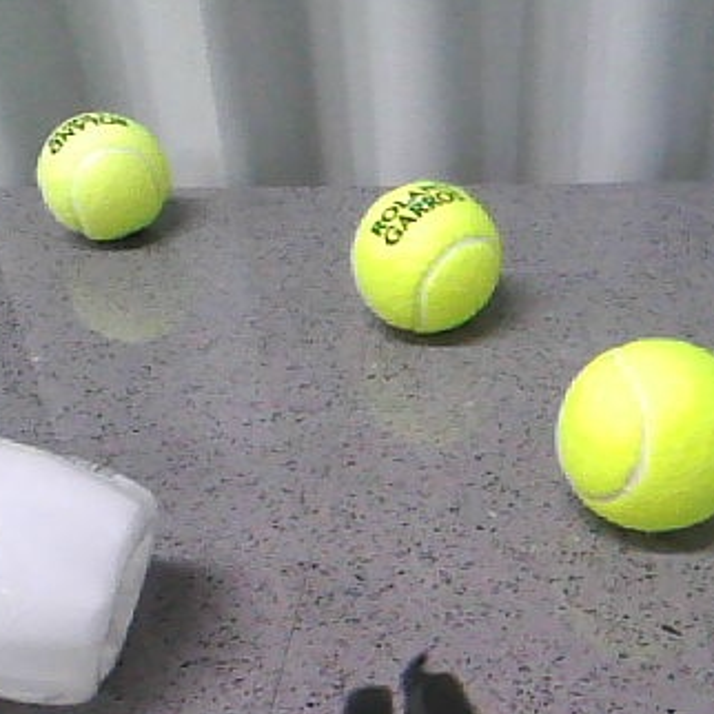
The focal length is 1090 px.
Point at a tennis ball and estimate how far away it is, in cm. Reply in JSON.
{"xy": [655, 429], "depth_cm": 34.9}
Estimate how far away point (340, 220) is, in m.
0.615
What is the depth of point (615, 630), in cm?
35.0
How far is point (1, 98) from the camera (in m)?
0.664
